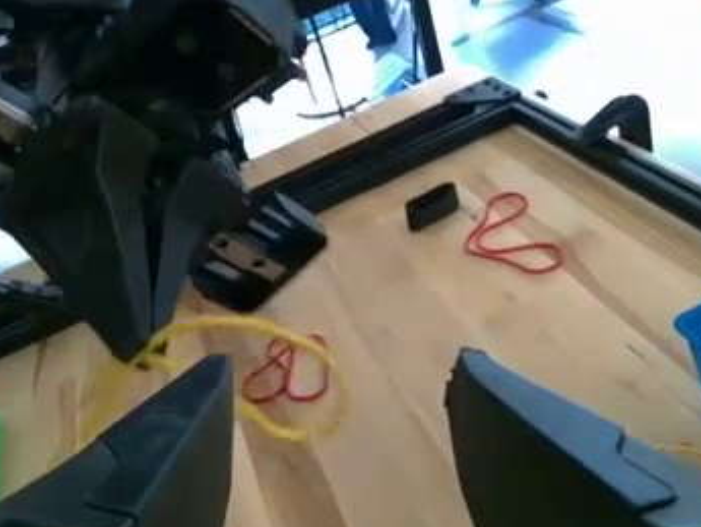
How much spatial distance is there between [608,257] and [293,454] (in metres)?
0.272

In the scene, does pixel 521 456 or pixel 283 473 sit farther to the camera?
pixel 283 473

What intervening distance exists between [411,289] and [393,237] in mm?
81

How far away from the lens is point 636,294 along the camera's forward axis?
0.472 meters

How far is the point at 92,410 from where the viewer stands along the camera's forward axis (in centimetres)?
53.0

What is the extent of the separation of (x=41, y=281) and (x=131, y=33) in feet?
1.954

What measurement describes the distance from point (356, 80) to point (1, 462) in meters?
2.808

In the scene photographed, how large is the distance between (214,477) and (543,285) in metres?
0.448

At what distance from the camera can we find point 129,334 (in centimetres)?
17.6

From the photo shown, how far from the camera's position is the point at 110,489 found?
0.059 m

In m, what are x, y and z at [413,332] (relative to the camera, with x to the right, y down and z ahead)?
(0.046, 0.052, 0.500)

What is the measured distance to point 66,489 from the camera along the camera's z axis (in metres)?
0.058

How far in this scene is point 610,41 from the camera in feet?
9.301

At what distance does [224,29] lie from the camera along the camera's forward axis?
8.46 inches

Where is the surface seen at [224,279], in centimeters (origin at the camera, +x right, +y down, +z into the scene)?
(-5.5, 0.7, 28.2)

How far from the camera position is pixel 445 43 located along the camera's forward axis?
10.944ft

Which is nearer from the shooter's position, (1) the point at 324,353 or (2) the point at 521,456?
(2) the point at 521,456

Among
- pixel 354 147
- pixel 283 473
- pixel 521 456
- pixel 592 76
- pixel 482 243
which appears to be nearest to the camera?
pixel 521 456

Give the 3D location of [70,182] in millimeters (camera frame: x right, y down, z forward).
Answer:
(-90, -26, 204)

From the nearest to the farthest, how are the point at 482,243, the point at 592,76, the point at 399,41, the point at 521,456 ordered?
the point at 521,456, the point at 482,243, the point at 592,76, the point at 399,41

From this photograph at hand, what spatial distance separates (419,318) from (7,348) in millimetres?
416

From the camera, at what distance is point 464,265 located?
546 mm

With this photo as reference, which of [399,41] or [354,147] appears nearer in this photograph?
[354,147]
